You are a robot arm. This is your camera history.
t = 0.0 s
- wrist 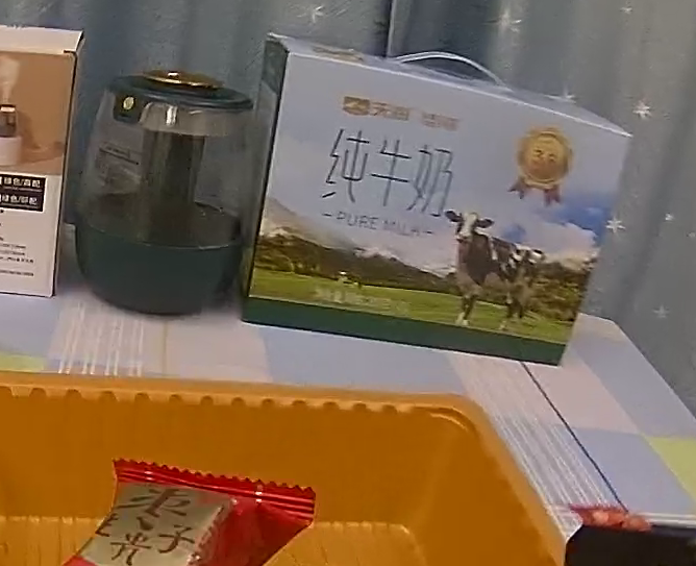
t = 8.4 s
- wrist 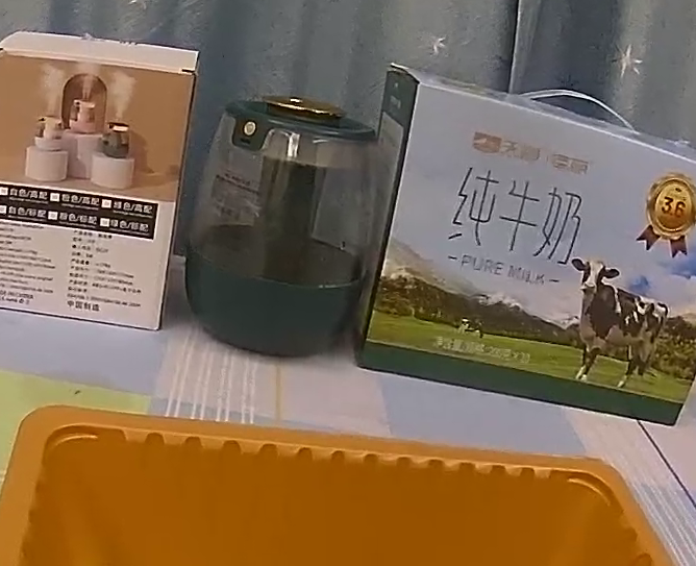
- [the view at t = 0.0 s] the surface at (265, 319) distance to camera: 57 cm.
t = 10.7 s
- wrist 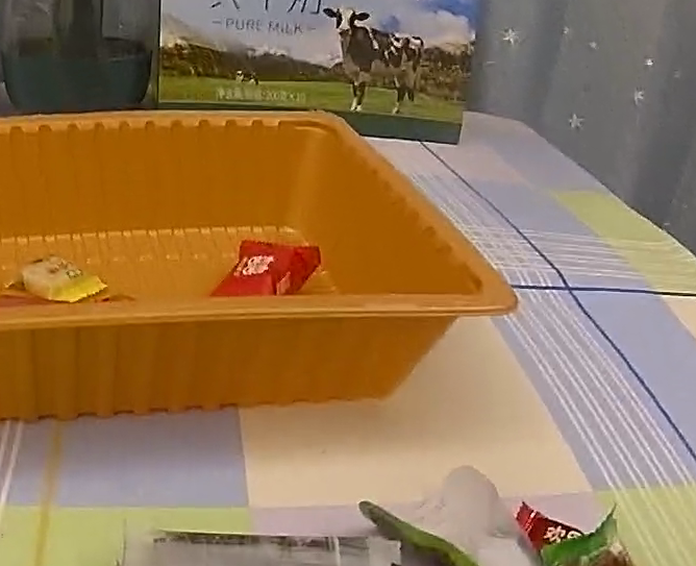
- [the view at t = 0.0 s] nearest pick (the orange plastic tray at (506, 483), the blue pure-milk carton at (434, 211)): The orange plastic tray.
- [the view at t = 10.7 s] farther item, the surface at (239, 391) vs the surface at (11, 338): The surface at (239, 391).
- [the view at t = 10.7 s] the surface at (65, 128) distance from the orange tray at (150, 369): 18 cm.
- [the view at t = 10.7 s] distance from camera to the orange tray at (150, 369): 27 cm.
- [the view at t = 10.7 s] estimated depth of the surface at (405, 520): 26 cm.
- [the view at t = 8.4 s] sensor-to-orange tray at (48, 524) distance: 25 cm.
